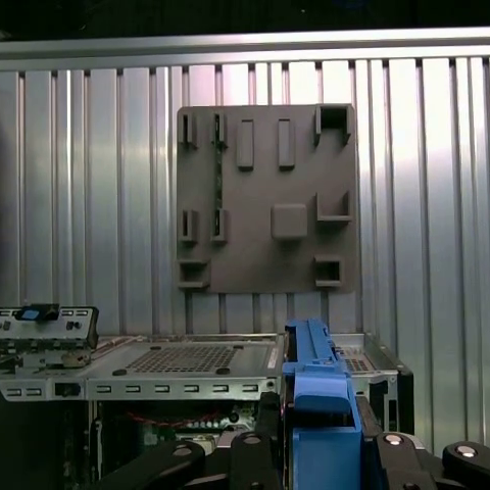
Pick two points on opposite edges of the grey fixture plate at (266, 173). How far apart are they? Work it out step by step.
Actual size ≈ 21.5 cm
Edge pixels: (267, 106), (267, 292)
Apparent size = 292 - 106 = 186 px
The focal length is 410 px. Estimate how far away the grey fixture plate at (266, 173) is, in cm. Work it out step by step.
Distance from the camera = focal length × actual size / apparent size = 410 × 21.5 / 186 = 47.4 cm
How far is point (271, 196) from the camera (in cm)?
46.4
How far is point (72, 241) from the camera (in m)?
0.475
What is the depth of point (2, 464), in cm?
34.1
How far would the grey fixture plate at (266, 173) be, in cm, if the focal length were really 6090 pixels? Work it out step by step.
Distance from the camera = focal length × actual size / apparent size = 6090 × 21.5 / 186 = 704.0 cm
